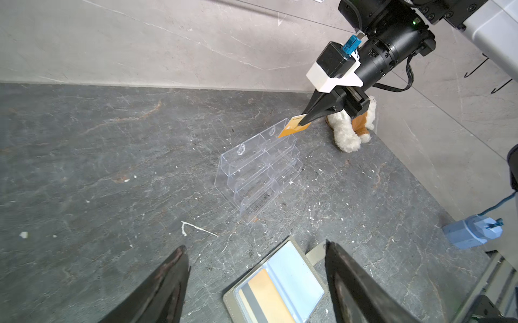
**How much more forward travel do the fingers need to be level with the grey card holder at (x=297, y=271)?
[A] 13.7 cm [B] 28.9 cm**
A

**From the wrist camera's point of view, how high or low is the gold card at (x=266, y=294) relative to the gripper's aim?
[A] 22.8 cm down [B] 22.8 cm up**
A

**What's the camera's distance to the gold card at (x=266, y=294)?
[A] 195.2 cm [B] 103.2 cm [C] 54.5 cm [D] 28.8 cm**
D

**From the wrist camera, does the gold card at (x=266, y=294) show up left or right of the gripper?
[A] left [B] right**
B

**Do you need to move left to be aligned with the grey card holder at (x=297, y=271)?
[A] No [B] Yes**
A

